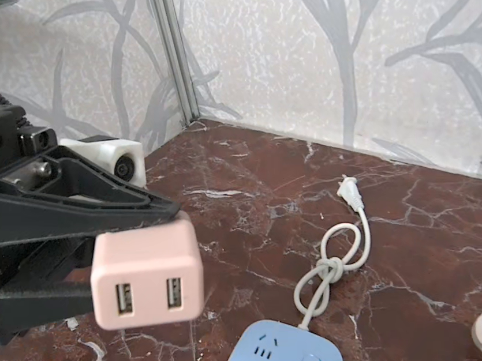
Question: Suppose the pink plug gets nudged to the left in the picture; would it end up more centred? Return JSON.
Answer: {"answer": "no"}

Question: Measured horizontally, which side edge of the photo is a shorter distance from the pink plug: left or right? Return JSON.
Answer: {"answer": "left"}

